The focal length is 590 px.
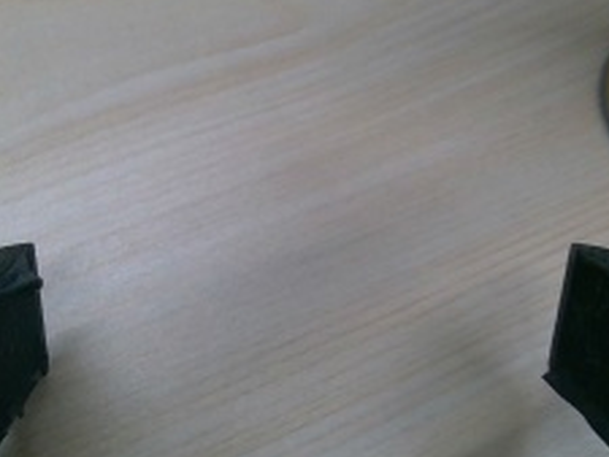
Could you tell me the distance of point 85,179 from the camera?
11.9 cm

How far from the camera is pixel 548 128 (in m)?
0.143

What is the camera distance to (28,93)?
0.418 ft

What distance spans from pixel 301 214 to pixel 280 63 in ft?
0.138

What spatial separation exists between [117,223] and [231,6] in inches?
2.67

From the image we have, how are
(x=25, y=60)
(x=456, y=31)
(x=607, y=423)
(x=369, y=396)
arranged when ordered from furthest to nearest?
(x=456, y=31), (x=25, y=60), (x=369, y=396), (x=607, y=423)

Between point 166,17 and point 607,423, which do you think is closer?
point 607,423

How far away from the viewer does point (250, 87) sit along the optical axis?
137mm

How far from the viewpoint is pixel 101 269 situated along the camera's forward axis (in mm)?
109

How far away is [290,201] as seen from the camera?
0.404 feet

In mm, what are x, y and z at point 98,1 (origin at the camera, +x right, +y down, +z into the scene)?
(-52, -57, 144)

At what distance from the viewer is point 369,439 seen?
0.102 m

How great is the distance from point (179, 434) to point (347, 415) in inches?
1.15

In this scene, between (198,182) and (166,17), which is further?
(166,17)

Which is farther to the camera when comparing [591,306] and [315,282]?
[315,282]

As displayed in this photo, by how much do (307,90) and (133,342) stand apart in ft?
0.232

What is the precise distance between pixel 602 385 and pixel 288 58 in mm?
98

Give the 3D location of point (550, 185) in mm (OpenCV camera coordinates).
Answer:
(54, -9, 135)

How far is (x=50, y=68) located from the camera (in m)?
0.132

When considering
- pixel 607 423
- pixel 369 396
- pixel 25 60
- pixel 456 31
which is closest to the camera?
pixel 607 423

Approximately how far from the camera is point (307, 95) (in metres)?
0.138

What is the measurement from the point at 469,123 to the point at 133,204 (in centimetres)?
7.9

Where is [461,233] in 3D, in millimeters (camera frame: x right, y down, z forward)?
(32, 1, 125)
